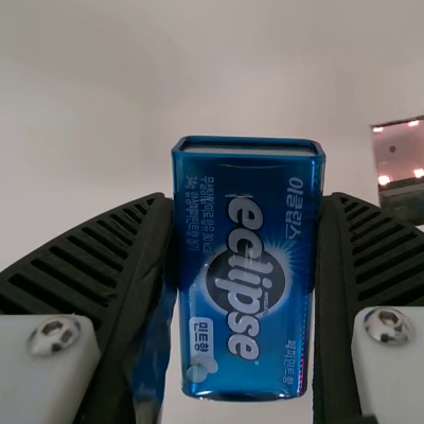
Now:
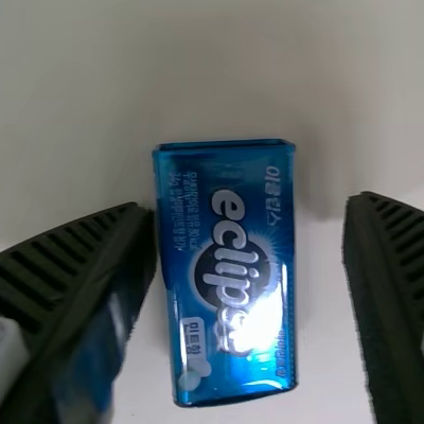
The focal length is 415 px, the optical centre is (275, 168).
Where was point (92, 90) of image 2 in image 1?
out of view
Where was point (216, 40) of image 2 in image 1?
out of view
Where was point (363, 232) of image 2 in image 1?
on the gripper
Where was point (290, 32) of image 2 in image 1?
out of view
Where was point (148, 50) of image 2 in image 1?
out of view
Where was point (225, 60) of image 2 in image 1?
out of view
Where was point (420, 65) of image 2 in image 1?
out of view
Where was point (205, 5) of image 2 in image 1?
out of view
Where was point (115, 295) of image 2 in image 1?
on the gripper
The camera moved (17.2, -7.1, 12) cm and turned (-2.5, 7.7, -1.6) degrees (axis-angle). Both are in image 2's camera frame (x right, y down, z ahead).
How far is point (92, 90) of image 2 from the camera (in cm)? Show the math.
Match in image 1: out of view, so can't triangulate
Depth by eye ≈ 10.6 cm
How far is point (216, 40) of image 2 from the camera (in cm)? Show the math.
Match in image 1: out of view, so can't triangulate
Depth by eye ≈ 10.9 cm
